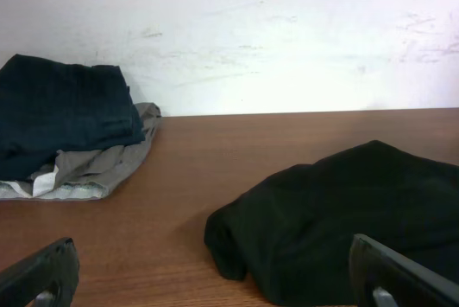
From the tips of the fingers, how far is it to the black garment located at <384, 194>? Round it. 0.33 m.
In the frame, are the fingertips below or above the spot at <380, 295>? Above.
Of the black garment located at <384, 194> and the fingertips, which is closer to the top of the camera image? The black garment located at <384, 194>.
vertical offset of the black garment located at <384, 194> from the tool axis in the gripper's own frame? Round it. Down: 0.13 m.
